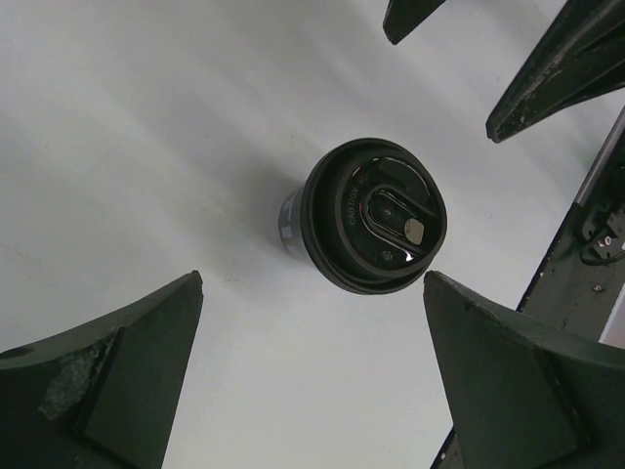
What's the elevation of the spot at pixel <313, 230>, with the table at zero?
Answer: 9.8 centimetres
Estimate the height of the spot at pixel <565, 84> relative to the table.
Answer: 19.1 centimetres
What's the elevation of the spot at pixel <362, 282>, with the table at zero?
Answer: 10.0 centimetres
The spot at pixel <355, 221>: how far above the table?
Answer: 11.1 centimetres
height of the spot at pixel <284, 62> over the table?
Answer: 0.0 centimetres
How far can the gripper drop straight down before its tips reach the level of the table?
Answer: 14.5 centimetres
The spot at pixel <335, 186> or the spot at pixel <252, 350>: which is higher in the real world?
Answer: The spot at pixel <335, 186>
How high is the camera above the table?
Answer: 28.5 centimetres
